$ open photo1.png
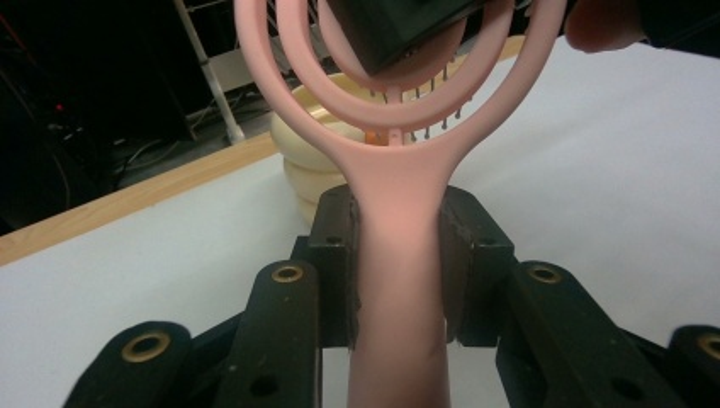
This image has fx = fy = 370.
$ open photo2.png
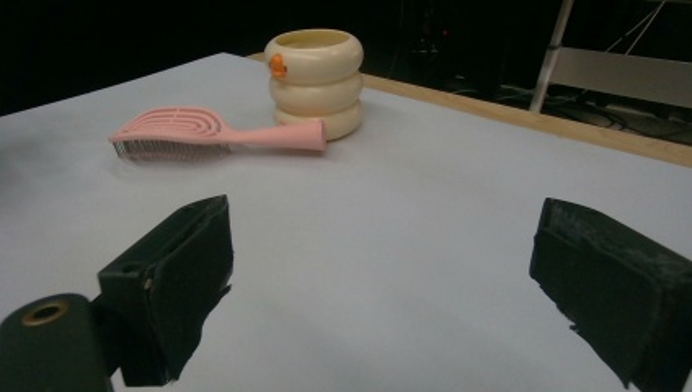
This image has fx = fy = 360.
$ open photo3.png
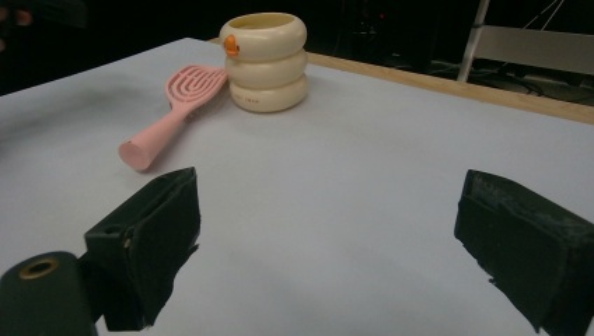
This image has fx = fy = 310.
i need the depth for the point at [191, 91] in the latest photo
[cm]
37.3 cm.
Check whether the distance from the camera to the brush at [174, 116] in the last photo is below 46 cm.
Yep.
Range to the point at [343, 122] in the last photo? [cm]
35.3 cm.
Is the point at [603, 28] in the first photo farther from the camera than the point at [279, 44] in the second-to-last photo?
Nope.
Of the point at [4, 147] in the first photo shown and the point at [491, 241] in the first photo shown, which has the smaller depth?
The point at [491, 241] in the first photo shown.
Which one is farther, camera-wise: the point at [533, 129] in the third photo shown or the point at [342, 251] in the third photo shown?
The point at [533, 129] in the third photo shown.
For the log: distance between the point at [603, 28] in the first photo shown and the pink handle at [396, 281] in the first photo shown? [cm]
8.2 cm.
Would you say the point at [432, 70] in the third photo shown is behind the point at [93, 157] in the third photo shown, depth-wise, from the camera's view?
Yep.
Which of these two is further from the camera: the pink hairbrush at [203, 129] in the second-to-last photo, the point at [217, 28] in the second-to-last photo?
The point at [217, 28] in the second-to-last photo.
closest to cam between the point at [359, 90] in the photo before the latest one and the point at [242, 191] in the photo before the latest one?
The point at [242, 191] in the photo before the latest one.
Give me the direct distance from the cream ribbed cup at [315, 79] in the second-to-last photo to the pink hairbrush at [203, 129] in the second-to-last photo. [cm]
12.7 cm.
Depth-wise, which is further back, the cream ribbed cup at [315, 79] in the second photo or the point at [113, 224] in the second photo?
The cream ribbed cup at [315, 79] in the second photo.
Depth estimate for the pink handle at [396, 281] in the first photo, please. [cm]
9.0 cm.
